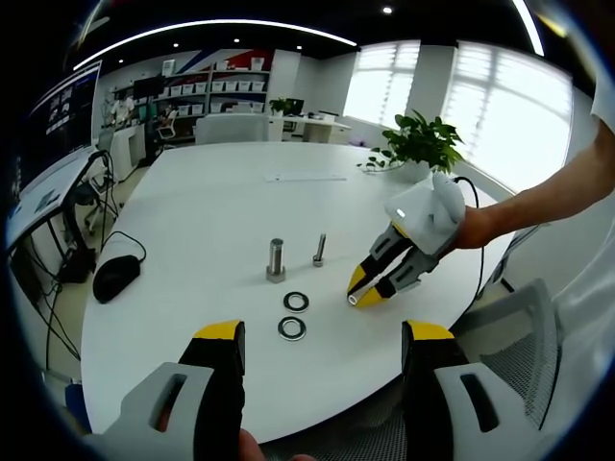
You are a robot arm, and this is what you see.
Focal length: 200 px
The distance from the camera to the large bolt located at (276, 260) is 11.2 in.
Checking the large washer located at (290, 329) against the small bolt located at (319, 259), the one with less depth is the large washer.
Between point (407, 269) and point (317, 183), the more distant from the lens is point (317, 183).
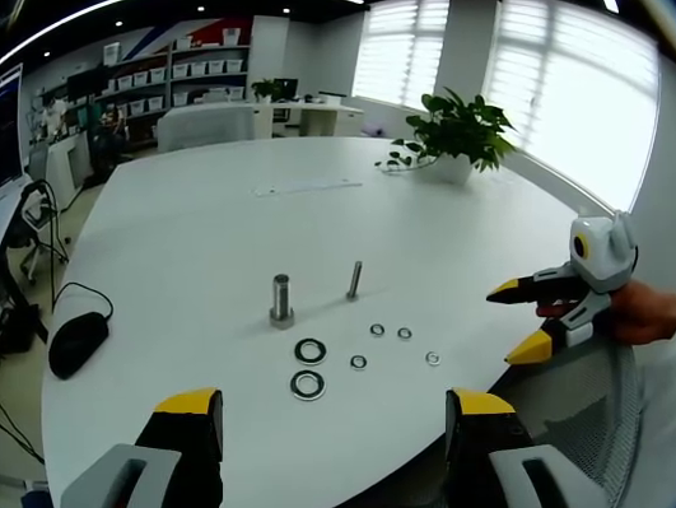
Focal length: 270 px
The distance from the camera to point (131, 280) is 13.1 in.
Checking the thin small upright bolt located at (355, 279) against the large upright bolt located at (281, 301), the one with less depth is the large upright bolt.
Between point (285, 117) and point (316, 211), the more distant from the lens is point (285, 117).
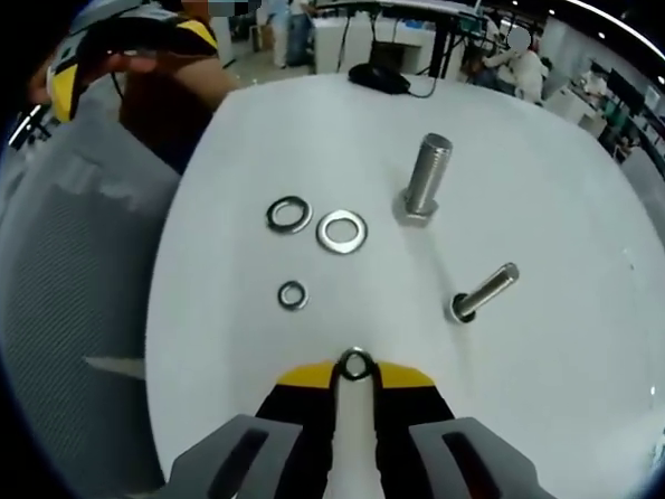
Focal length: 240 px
The distance from the camera to the large upright bolt located at (427, 180) is 5.4 in.
Checking the small upright bolt located at (485, 292) against the small washer located at (358, 366), the one with less depth is the small upright bolt.
Between point (193, 195) and point (402, 83), the more distant from the lens is point (402, 83).
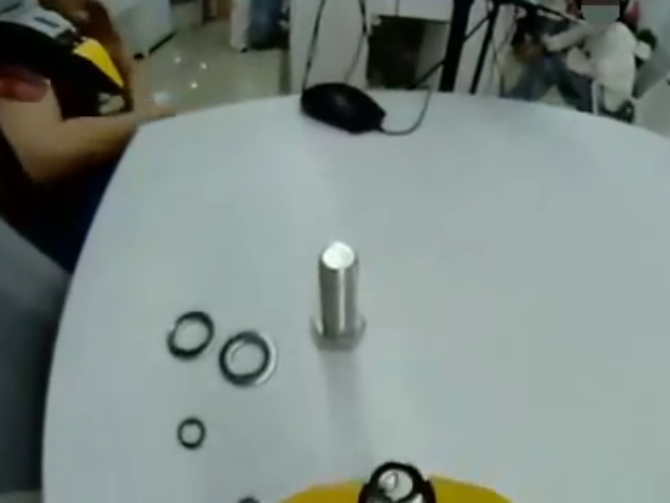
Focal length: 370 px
The distance from the camera to point (428, 220) is 11.7 in.
Checking point (571, 380) against point (270, 486), the one with less depth is point (270, 486).
Between point (620, 288) and point (274, 73), the more distant from the lens is point (274, 73).
